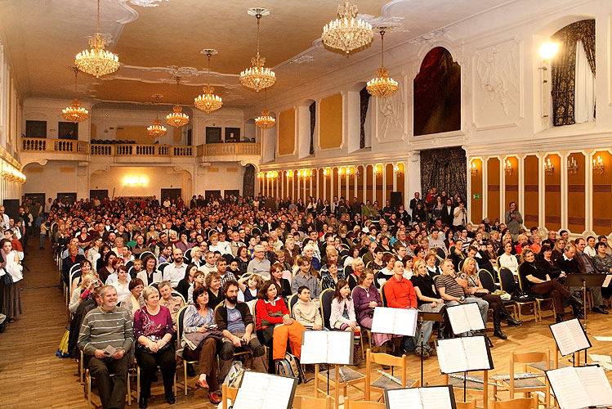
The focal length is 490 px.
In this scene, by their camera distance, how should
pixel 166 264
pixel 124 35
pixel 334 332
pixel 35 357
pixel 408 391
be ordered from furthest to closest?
pixel 124 35, pixel 166 264, pixel 35 357, pixel 334 332, pixel 408 391

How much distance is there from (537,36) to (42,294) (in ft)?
42.0

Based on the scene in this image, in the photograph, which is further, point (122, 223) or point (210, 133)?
point (210, 133)

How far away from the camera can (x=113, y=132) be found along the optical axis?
30.8 m

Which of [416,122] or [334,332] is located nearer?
[334,332]

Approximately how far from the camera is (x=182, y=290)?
6.88 meters

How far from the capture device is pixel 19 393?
5098 mm

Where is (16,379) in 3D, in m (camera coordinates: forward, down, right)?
(5.47, 1.94, -3.22)

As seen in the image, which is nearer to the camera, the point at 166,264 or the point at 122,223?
the point at 166,264

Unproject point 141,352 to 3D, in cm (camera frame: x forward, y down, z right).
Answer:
(496, 150, -166)

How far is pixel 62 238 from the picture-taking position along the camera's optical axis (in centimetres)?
1158

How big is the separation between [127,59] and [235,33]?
554 centimetres

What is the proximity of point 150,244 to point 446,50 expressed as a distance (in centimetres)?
1038

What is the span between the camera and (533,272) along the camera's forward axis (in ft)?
26.4

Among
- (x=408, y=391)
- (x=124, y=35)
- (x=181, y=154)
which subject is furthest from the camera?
(x=181, y=154)

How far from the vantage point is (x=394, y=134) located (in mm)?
17219

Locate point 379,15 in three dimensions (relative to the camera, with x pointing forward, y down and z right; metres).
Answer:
(13.44, -5.17, 2.01)

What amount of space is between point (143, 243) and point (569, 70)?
35.4 feet

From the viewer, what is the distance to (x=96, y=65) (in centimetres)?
1023

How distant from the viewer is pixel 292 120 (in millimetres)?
24406

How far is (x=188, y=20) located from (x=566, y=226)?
11390 millimetres

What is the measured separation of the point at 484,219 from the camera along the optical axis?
43.8ft

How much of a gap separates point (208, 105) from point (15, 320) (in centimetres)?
924
